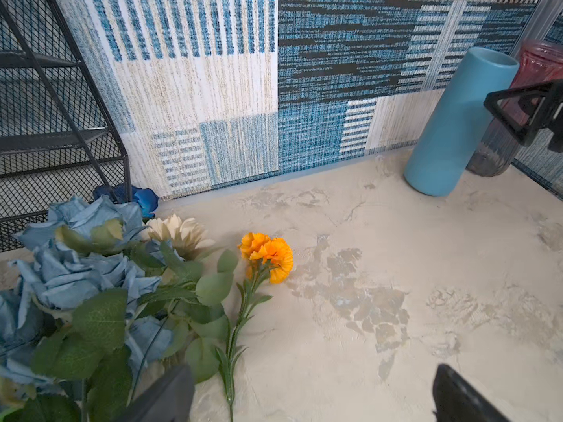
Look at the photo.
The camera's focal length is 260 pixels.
How broad is the blue vase located at 460,120?
[a] 14.5cm
[b] 8.7cm

b

